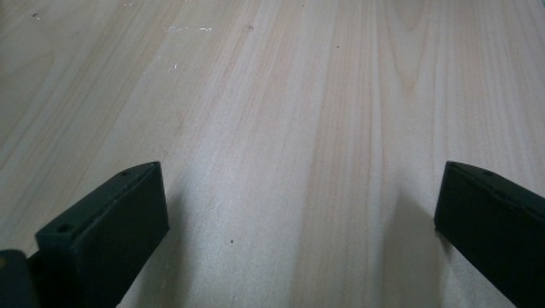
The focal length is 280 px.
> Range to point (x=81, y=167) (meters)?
0.105 meters
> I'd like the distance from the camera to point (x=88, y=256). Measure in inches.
2.0 inches
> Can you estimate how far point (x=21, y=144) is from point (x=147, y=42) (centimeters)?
6.8 centimeters
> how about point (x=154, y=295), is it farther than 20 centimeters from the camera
No
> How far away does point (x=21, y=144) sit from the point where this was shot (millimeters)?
110 millimeters
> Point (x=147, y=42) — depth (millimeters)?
135 millimeters
